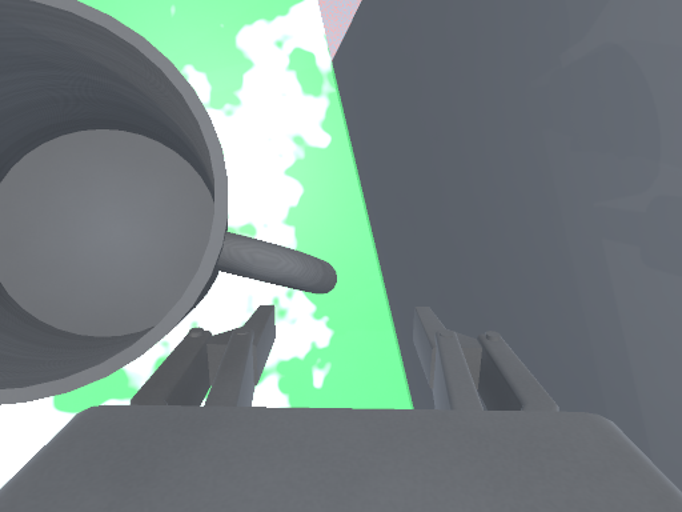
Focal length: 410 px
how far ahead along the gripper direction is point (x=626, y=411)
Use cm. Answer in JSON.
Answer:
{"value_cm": 23.1}
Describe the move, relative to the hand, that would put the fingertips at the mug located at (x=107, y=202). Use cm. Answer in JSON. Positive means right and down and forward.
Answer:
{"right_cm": -9.1, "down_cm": -4.9, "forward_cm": 0.1}
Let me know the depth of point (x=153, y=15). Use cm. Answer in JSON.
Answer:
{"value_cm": 16.8}
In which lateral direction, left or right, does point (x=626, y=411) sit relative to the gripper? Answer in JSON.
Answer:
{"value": "right"}
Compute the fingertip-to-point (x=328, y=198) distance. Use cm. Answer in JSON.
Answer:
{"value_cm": 5.7}
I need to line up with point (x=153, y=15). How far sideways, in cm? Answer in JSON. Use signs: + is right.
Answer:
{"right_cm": -7.9}
